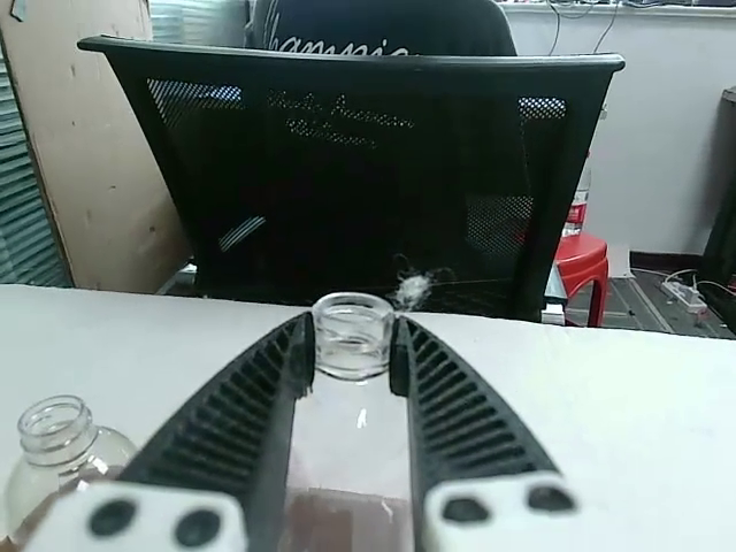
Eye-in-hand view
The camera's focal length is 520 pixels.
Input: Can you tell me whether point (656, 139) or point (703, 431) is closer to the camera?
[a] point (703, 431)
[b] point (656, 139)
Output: a
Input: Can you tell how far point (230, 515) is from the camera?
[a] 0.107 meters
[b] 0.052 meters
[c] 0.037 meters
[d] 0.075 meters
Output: d
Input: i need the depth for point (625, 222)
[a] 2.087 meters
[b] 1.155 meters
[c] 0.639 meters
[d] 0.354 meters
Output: a
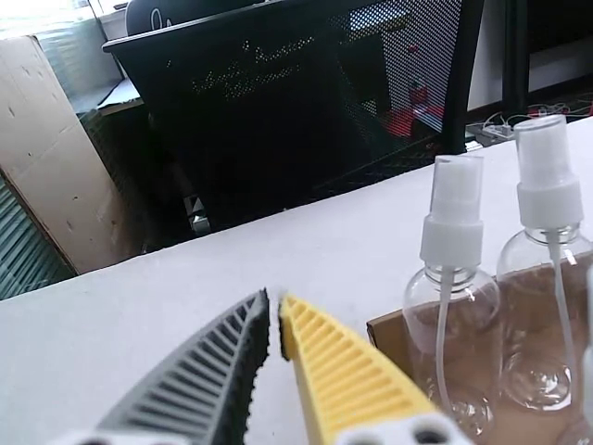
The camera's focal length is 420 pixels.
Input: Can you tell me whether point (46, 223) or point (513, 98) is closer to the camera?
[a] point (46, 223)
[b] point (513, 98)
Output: a
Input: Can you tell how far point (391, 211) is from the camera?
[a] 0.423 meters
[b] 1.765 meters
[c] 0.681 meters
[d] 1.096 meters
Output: a
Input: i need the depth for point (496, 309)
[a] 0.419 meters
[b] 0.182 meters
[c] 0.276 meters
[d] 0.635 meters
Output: b
